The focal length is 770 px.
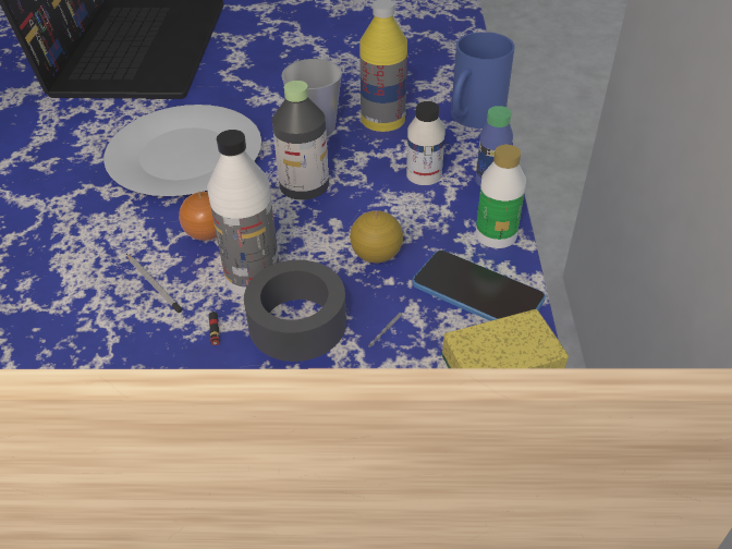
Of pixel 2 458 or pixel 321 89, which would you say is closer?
pixel 2 458

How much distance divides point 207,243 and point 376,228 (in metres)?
0.229

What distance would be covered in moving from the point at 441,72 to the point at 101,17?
655 millimetres

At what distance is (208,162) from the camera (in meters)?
1.104

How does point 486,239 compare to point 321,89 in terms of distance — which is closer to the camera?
point 486,239

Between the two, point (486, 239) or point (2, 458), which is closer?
point (2, 458)

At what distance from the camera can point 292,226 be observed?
1.008 m

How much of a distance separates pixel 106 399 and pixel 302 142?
64.0 centimetres

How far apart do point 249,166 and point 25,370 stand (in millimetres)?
451

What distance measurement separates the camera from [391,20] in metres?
1.064

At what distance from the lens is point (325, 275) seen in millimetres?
872

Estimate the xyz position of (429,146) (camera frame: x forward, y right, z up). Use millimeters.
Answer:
(1020, 84, 170)

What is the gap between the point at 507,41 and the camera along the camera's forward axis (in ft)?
3.703

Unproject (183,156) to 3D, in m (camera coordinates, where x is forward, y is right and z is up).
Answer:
(1.117, -0.268, 0.174)

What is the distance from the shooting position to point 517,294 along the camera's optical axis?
902mm

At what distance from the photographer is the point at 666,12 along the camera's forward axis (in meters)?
1.361

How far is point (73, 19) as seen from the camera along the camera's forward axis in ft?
4.379
